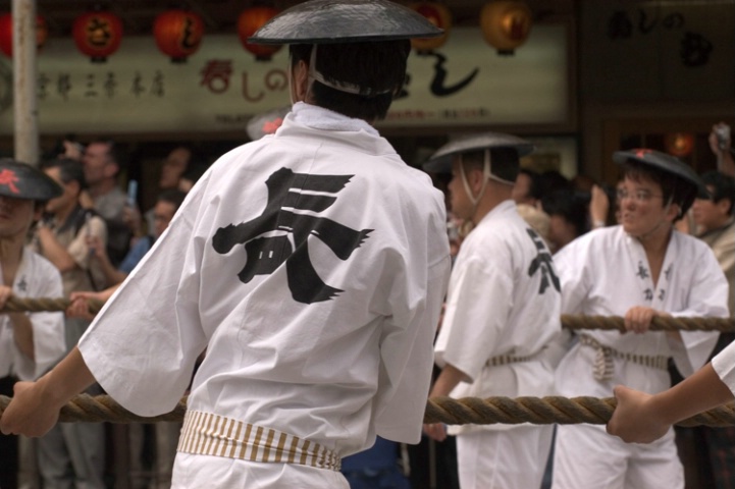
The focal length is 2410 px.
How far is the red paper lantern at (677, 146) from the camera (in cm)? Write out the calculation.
Endpoints: (665, 144), (694, 144)
Real size ≈ 25.0 cm
Size in the image = 694 - 665 = 29 px
Distance from the camera = focal length × real size / size in the image = 2410 × 25.0 / 29 = 2077.6 cm
